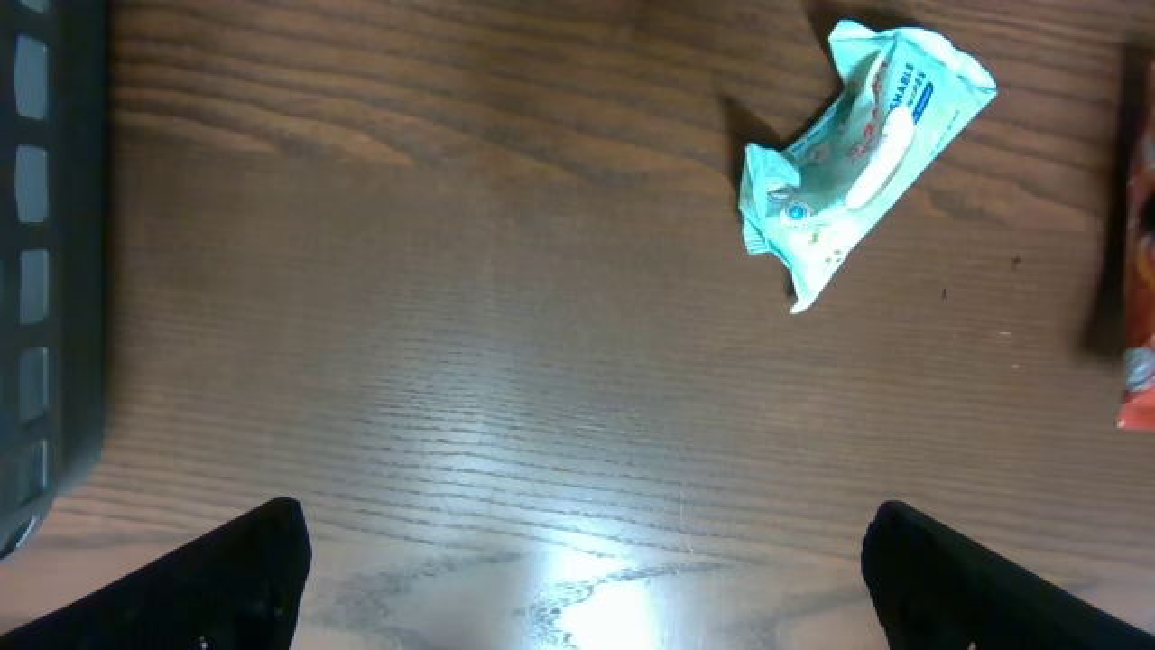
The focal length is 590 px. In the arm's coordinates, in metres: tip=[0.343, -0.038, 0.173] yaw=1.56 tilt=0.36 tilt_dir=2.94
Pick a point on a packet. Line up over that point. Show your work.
Packet: at (823, 188)
Spot straight below the gripper: (553, 357)
Offset right in the picture: about 0.108 m
Offset up in the picture: about 0.076 m
Picture right, in the arm's axes = (cos(yaw), sin(yaw)) = (cos(1.56), sin(1.56)) = (0.011, 1.000)
Picture up, in the arm's axes = (-sin(yaw), cos(yaw)) = (-1.000, 0.011)
Move = offset right * picture right + offset up * picture up = 0.108 * (0.011, 1.000) + 0.076 * (-1.000, 0.011) = (-0.075, 0.109) m
Target = tip + move = (0.343, -0.038) + (-0.075, 0.109) = (0.268, 0.071) m
Distance to move = sqrt((-0.075)^2 + 0.109^2) = 0.132 m
Lined up before moving (within 0.02 m)? 0.132 >= 0.02, so no
